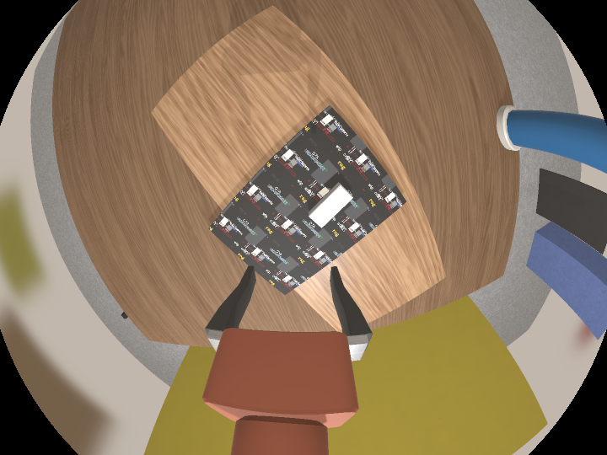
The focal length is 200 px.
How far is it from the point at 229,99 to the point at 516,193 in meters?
0.580

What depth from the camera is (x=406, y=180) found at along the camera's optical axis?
26.3cm

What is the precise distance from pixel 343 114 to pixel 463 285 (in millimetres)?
438

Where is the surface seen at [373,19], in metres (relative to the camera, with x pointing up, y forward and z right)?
(0.308, 0.165, 0.104)

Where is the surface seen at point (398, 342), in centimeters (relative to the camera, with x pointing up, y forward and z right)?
(-36.5, 50.9, 30.1)

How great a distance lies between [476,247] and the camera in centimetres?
30.3

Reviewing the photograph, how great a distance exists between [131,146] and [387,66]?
441mm

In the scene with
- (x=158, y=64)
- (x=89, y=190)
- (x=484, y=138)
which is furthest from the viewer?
(x=89, y=190)

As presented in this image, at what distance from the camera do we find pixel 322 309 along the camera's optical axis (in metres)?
0.363

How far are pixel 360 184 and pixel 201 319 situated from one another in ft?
1.475

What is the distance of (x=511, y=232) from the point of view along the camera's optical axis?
0.941ft

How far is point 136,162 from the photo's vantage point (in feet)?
0.847

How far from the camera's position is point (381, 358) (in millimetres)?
480

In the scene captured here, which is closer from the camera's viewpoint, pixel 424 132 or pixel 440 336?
pixel 424 132

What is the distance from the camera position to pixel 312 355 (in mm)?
69

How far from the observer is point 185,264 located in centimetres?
33.5

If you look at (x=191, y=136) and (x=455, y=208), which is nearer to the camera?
(x=191, y=136)
